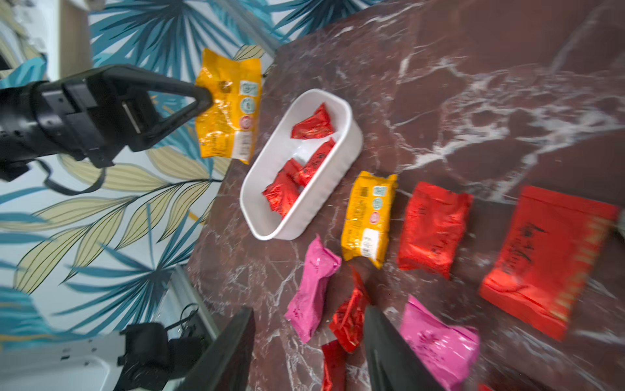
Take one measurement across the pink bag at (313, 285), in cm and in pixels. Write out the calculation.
True size ≈ 12.0 cm
Edge pixels: (296, 332), (327, 249)
Apparent size = √((327 − 296)² + (332 − 249)²) = 89 px
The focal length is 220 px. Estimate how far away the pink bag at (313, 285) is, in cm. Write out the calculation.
Distance from the camera = focal length × true size / apparent size = 220 × 12.0 / 89 = 29.7 cm
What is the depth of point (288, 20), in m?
0.627
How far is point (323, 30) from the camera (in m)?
0.560
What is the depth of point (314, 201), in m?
0.345
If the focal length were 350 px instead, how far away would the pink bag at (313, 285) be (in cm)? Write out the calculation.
Distance from the camera = focal length × true size / apparent size = 350 × 12.0 / 89 = 47.2 cm
